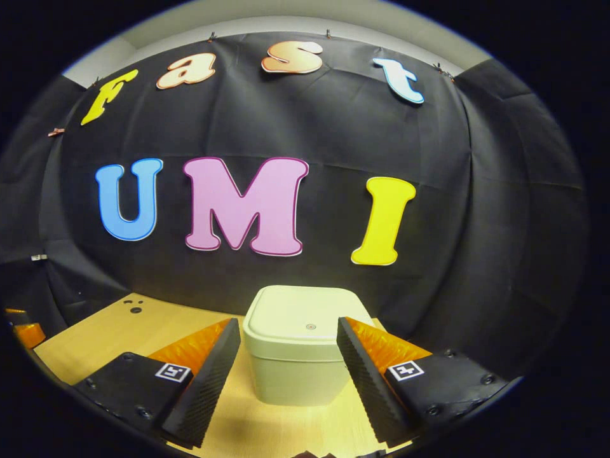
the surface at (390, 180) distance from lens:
53.4 centimetres
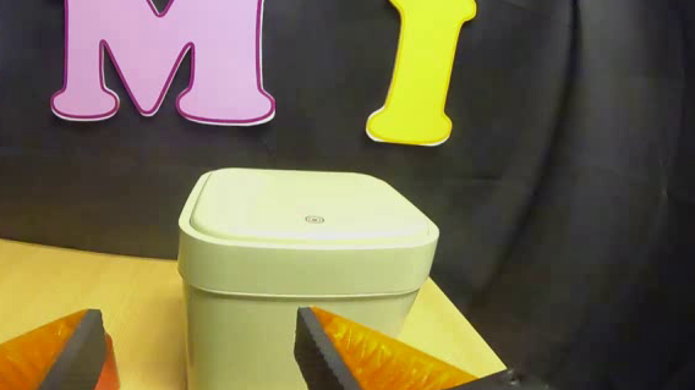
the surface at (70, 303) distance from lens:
49.1 centimetres
